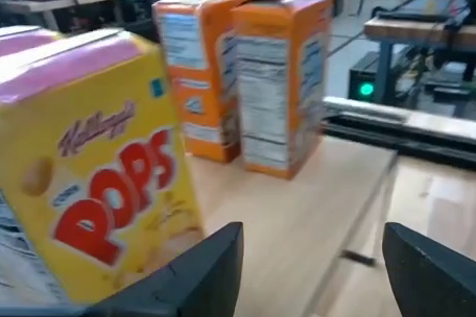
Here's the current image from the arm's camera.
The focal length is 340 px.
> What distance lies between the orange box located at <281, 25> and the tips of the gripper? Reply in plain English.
The gap between the jaw tips and the orange box located at <281, 25> is about 5.6 inches.
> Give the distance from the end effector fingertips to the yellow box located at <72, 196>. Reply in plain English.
Straight-line range from the fingertips to the yellow box located at <72, 196>: 3.2 inches.
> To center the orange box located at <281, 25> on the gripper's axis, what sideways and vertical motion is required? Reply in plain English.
In the tool frame, pointing the fingers straight at the orange box located at <281, 25> calls for a shift of 0.6 inches left and 2.9 inches up.
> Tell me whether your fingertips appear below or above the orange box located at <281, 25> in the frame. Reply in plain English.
The fingertips appear below the orange box located at <281, 25> in the frame.
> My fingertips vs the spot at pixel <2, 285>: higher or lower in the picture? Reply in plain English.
In the picture, the fingertips appear higher than the spot at pixel <2, 285>.
